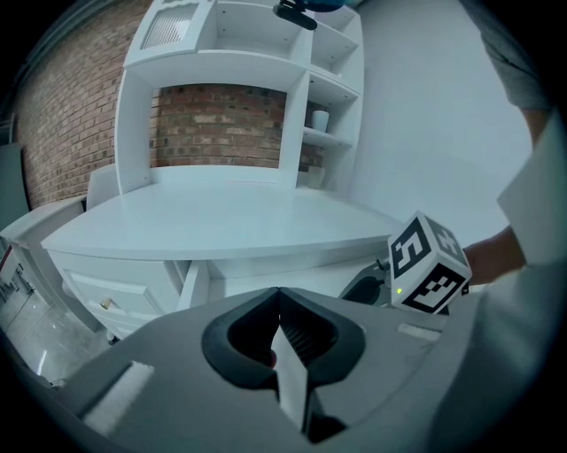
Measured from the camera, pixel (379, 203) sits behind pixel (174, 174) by 20 centimeters.
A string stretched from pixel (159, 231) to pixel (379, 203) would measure 103 centimeters.
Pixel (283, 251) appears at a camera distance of 19 centimeters.
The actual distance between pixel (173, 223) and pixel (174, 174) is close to 56 centimeters.
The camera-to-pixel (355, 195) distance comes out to 94 centimeters.
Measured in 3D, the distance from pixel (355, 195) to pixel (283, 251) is 97 centimeters.
